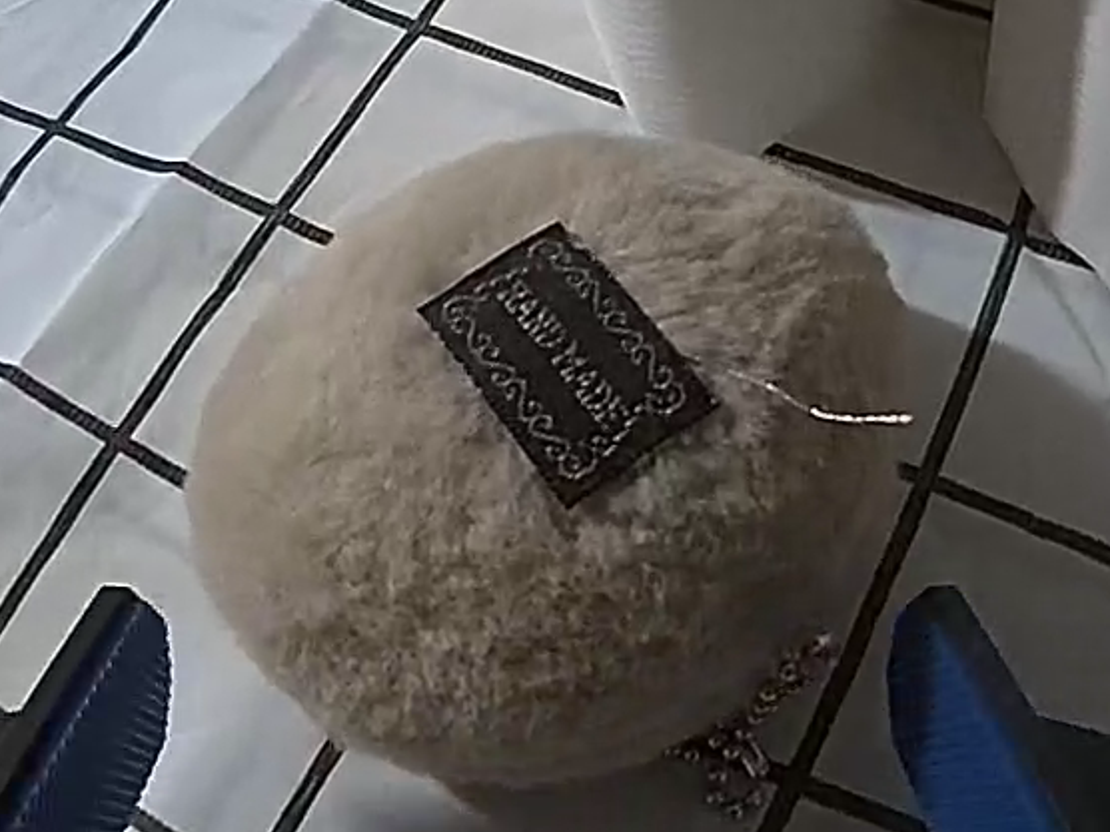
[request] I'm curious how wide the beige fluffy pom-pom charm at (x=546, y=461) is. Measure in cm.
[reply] 6.8 cm
